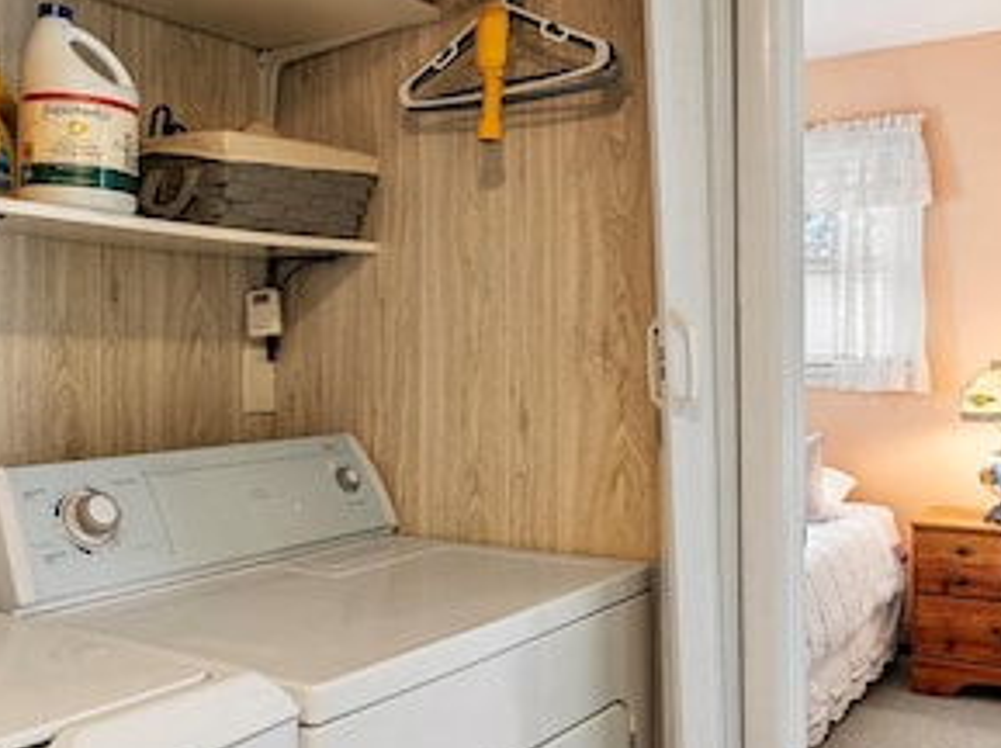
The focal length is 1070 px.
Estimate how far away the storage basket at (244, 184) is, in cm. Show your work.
Endpoints: (141, 166), (375, 194)
True size: about 36.5 cm
Apparent size = sqrt((375 - 141)^2 + (194 - 166)^2) = 236 px
Distance = focal length * true size / apparent size = 1070 * 36.5 / 236 = 165.5 cm
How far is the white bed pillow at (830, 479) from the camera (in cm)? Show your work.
Endpoints: (819, 433), (820, 521)
True size: about 35.3 cm
Apparent size = sqrt((820 - 819)^2 + (521 - 433)^2) = 88 px
Distance = focal length * true size / apparent size = 1070 * 35.3 / 88 = 429.2 cm
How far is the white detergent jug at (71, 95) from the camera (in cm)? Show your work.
Endpoints: (66, 4), (66, 205)
True size: about 26.5 cm
Apparent size = 205 - 4 = 201 px
Distance = focal length * true size / apparent size = 1070 * 26.5 / 201 = 141.1 cm
